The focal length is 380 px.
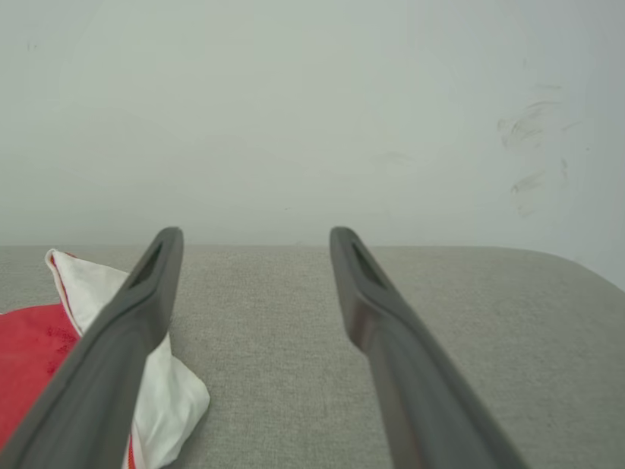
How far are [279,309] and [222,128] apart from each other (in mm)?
336

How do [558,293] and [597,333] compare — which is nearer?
[597,333]

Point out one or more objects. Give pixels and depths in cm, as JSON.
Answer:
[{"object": "pale wall", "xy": [254, 84], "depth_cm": 52.9}]

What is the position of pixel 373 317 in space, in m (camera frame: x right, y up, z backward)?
(0.012, -0.017, -0.081)

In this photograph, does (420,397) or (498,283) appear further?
(498,283)

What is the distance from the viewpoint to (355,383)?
0.27m

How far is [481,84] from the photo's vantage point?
557 mm

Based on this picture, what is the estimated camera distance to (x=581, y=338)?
337 millimetres

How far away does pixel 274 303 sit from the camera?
13.42 inches

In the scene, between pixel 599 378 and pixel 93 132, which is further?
pixel 93 132

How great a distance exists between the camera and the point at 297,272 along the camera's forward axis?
39.8 cm

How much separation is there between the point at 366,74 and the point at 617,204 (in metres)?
0.47

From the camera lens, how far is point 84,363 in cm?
6.2

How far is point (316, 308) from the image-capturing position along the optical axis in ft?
1.11

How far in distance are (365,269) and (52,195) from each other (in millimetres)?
673

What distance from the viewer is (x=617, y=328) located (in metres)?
0.35

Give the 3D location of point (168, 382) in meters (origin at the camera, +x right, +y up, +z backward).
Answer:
(-0.082, -0.085, -0.204)

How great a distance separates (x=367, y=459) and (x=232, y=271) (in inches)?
8.91
